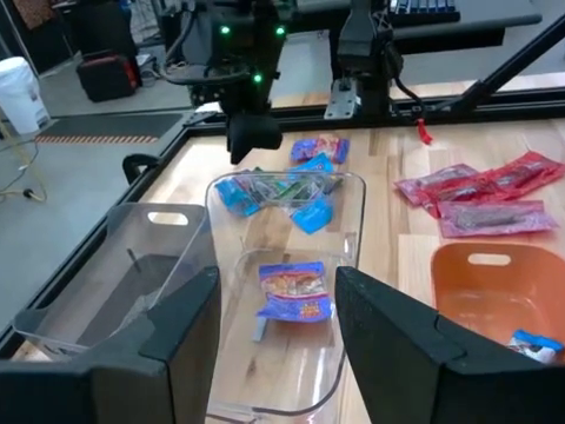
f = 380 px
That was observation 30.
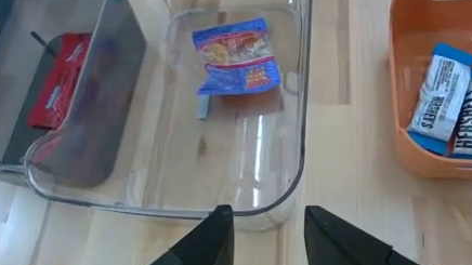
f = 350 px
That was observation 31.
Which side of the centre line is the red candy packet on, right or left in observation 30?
Right.
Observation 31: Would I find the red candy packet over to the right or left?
Left.
